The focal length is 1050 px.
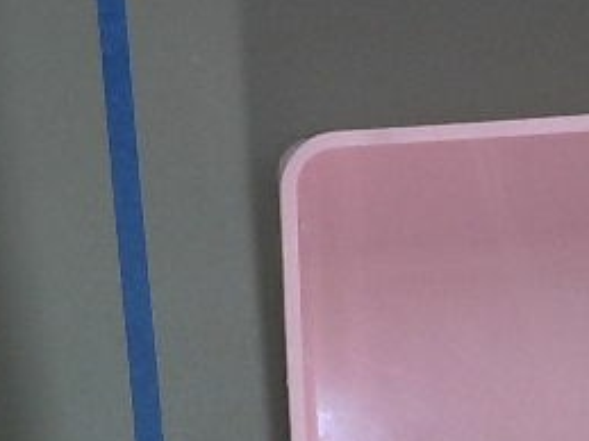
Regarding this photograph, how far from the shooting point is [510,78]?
1.251ft

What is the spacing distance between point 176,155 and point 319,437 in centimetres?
11.2

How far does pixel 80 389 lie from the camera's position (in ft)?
1.247

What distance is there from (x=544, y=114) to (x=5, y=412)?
8.64 inches

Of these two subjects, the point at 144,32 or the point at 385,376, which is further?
the point at 385,376

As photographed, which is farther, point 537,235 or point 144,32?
point 537,235

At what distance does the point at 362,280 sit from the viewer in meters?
0.383

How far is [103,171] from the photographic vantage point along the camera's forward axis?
0.370m

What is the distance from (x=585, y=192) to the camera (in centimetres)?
38.7

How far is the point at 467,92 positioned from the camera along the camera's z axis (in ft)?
1.248

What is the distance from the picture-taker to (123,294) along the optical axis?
0.377m

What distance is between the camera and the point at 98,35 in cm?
36.2

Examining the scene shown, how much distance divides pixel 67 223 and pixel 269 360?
0.087 meters

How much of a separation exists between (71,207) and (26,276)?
0.097 ft

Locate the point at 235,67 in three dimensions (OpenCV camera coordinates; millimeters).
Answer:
(-21, -54, 370)

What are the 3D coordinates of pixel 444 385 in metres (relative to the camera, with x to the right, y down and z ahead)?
(0.052, 0.058, 0.392)

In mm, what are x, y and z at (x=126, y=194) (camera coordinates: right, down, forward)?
(-60, -9, 372)

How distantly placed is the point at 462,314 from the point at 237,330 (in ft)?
0.261

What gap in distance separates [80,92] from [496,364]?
0.578 feet

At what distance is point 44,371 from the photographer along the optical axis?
378mm
